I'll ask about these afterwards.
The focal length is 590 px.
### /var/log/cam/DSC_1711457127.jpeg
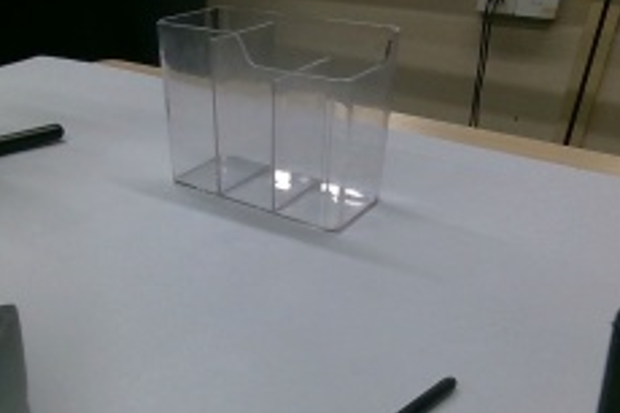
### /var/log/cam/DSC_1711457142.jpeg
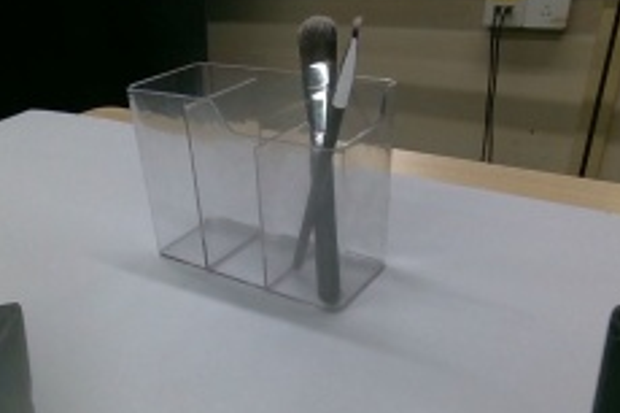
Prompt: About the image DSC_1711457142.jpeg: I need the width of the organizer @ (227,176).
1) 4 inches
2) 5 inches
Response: 2)

